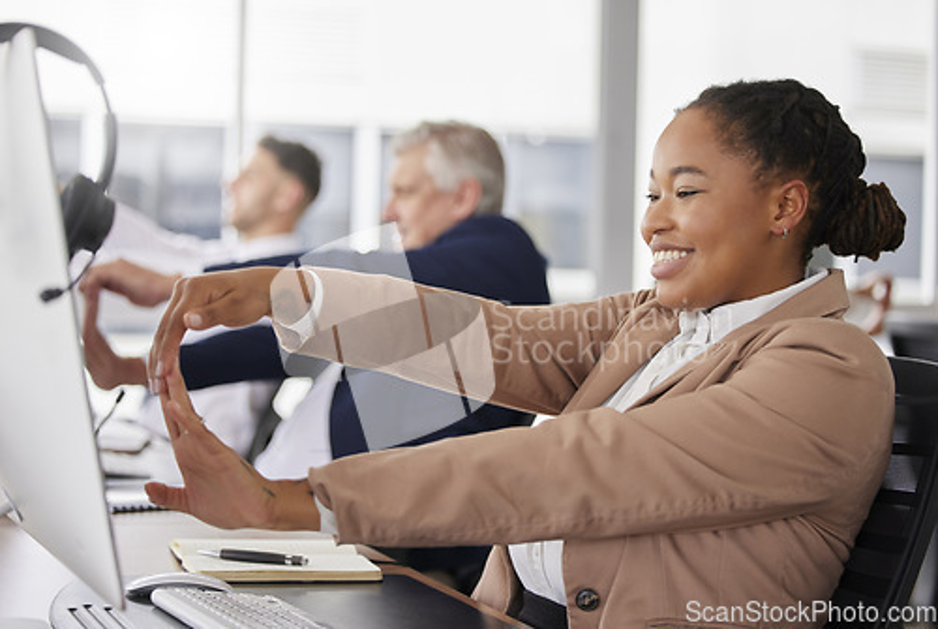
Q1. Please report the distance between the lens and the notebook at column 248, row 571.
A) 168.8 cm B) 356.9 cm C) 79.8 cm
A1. A

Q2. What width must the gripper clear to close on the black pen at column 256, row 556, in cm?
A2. 1.2 cm

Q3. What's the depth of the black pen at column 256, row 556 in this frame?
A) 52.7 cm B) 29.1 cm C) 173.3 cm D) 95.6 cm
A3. C

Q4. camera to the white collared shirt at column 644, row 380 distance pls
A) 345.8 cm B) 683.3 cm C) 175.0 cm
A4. C

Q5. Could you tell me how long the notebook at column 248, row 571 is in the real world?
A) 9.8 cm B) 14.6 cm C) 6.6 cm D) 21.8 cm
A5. D

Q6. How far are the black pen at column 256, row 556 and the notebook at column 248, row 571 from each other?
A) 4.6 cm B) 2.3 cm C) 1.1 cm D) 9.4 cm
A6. A

